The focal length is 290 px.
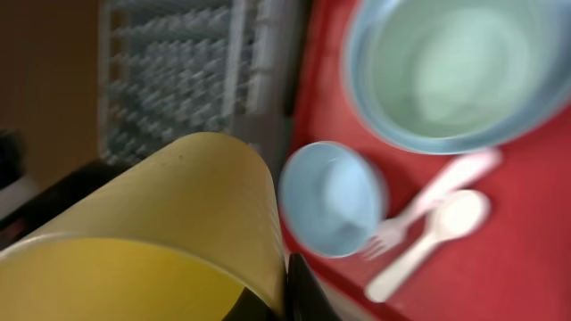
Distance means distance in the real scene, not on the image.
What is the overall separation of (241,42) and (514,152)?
10.44 inches

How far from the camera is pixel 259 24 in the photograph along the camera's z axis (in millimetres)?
313

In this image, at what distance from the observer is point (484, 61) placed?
232 millimetres

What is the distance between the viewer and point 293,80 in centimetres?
35.9

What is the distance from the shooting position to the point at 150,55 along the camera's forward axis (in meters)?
0.61

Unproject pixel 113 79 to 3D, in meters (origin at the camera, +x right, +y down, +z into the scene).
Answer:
(-0.366, -0.173, 0.622)

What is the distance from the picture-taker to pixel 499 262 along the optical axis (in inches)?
9.29

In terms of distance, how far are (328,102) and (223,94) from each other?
19.1cm

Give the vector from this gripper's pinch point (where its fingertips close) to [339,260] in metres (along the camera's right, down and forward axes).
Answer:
(0.068, 0.086, 0.250)

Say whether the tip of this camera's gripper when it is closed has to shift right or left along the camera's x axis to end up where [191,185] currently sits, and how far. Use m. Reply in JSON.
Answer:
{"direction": "left", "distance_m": 0.026}

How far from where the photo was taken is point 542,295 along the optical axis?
219mm

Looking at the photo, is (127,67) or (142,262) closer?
(142,262)

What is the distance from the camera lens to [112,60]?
60.9 centimetres

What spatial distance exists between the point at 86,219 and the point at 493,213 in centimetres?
28.0

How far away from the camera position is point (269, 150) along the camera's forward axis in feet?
1.20

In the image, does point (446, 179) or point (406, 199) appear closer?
point (446, 179)

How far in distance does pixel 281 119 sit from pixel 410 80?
6.08 inches

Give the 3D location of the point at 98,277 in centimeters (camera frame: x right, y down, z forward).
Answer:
(-6.3, 4.0, 9.7)

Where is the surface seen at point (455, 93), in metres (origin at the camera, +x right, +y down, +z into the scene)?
(0.149, -0.057, 0.247)

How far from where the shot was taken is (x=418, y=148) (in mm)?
261

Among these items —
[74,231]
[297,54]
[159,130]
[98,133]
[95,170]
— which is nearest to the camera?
[74,231]

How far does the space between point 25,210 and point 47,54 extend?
0.51 metres

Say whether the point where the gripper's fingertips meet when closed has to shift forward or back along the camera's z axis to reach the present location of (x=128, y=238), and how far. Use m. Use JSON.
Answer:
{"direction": "back", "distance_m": 0.037}

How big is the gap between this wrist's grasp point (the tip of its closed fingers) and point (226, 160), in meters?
0.04

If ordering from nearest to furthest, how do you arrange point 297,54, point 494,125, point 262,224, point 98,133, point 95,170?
point 262,224, point 494,125, point 95,170, point 297,54, point 98,133

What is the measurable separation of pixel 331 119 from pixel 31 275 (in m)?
0.30

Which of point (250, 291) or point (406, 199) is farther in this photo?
point (406, 199)
